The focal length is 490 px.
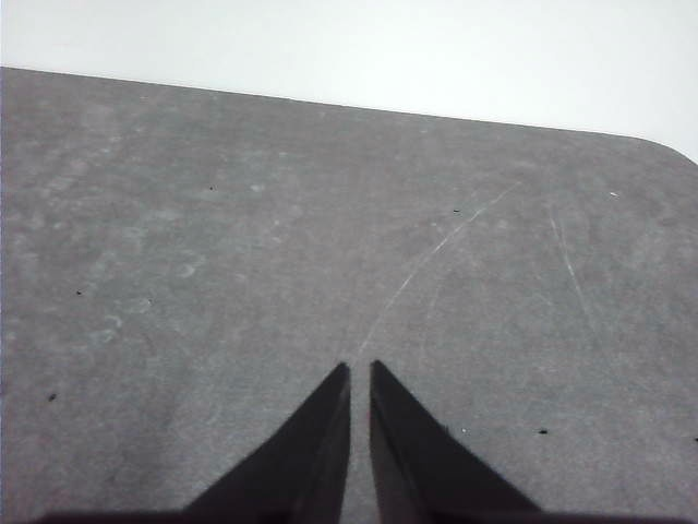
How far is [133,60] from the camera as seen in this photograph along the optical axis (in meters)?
0.65

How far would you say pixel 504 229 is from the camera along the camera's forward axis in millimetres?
447

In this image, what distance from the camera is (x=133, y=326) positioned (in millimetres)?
287

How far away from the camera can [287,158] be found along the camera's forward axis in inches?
20.31

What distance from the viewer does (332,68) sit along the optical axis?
65.4 centimetres

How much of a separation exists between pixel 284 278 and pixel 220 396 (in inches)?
4.24

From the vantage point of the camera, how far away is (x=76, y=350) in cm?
26.7

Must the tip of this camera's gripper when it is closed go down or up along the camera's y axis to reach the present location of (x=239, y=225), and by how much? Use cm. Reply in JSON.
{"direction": "up", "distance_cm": 5.8}

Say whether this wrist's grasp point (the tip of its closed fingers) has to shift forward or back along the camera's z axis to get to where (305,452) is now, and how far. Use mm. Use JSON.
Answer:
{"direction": "back", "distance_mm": 43}

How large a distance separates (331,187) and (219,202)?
108 mm

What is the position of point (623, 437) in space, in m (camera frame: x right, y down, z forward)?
(0.143, 0.095, 0.266)

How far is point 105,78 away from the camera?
65.3cm

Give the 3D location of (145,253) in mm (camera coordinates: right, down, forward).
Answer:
(-149, -5, 346)

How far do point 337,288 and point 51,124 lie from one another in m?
0.38

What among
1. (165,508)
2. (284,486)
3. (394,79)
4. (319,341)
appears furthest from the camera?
(394,79)

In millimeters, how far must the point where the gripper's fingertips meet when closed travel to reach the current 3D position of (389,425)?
34

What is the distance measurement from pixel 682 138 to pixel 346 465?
2.634 feet

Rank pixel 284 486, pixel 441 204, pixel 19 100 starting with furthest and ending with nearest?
pixel 19 100, pixel 441 204, pixel 284 486

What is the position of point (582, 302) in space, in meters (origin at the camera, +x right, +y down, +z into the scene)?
(0.167, 0.031, 0.366)

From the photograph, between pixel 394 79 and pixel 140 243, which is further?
pixel 394 79

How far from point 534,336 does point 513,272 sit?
7.4 centimetres

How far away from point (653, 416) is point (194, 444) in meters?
0.25

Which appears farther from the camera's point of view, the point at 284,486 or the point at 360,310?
the point at 360,310

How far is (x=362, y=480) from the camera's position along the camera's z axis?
8.87 inches

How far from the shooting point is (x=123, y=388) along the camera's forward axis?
251mm

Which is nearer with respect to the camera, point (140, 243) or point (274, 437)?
point (274, 437)

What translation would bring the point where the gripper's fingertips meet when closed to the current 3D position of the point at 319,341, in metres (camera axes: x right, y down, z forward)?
(-0.024, 0.019, 0.174)
